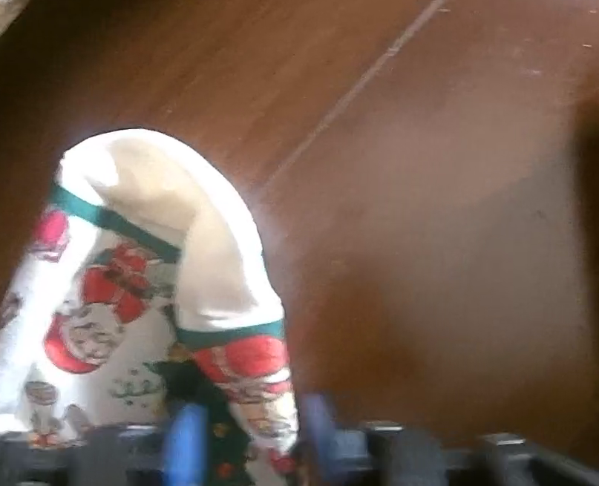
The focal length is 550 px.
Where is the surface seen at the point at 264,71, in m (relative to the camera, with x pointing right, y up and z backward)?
(-0.012, 0.060, -0.188)

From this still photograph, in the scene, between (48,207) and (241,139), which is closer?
(48,207)

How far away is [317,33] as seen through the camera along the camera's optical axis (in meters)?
0.19

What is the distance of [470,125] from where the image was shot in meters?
0.18

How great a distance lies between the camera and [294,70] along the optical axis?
18.8 cm

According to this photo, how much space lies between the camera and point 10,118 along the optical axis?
7.71 inches

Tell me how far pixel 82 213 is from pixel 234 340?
0.217 feet

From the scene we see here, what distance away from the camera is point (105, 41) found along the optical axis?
7.62 inches

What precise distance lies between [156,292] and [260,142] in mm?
62

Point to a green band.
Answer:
(151, 242)

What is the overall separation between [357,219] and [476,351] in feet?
0.20

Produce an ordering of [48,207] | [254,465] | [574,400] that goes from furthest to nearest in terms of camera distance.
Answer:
[574,400] > [48,207] > [254,465]

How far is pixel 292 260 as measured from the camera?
0.609 feet

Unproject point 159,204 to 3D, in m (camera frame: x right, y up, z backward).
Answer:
(-0.040, 0.011, -0.156)

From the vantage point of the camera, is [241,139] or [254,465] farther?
[241,139]

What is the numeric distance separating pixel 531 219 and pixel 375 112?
0.215 ft

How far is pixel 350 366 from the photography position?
7.20 inches

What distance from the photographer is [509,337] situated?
0.18 metres
